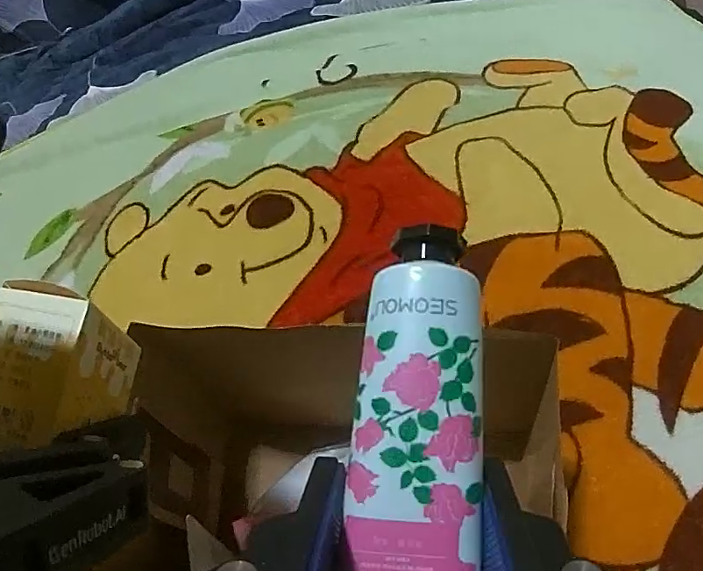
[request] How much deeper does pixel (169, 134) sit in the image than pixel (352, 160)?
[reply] 0.123 metres
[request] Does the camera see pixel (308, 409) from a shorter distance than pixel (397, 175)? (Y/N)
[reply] Y
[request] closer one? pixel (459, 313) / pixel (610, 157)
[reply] Pixel (459, 313)
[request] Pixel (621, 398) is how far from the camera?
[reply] 0.372 metres
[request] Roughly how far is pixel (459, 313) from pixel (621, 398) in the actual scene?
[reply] 0.319 metres
